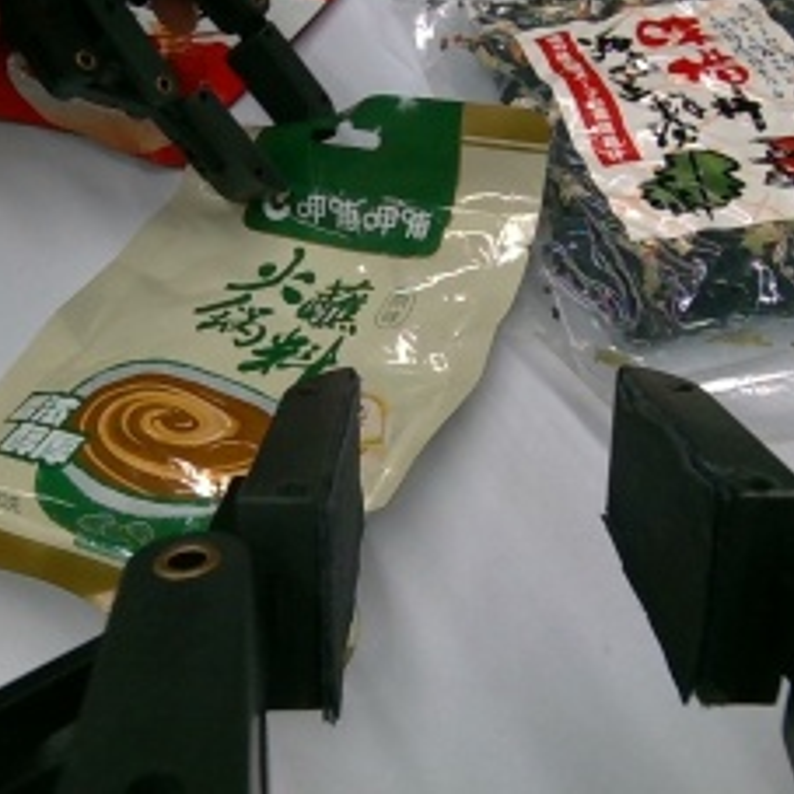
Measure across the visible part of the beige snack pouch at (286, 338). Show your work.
True size ≈ 18.3 cm
Edges: (47, 578), (517, 109)
Size in pixels = √((517 - 47)² + (578 - 109)²) = 664 px
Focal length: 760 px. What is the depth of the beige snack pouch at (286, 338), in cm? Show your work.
Depth = focal length × true size / size in pixels = 760 × 18.3 / 664 = 20.9 cm
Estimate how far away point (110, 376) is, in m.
0.20
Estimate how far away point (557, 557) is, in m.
0.19
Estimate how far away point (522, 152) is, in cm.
23.2
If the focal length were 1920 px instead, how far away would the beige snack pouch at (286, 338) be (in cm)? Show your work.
Depth = focal length × true size / size in pixels = 1920 × 18.3 / 664 = 52.9 cm
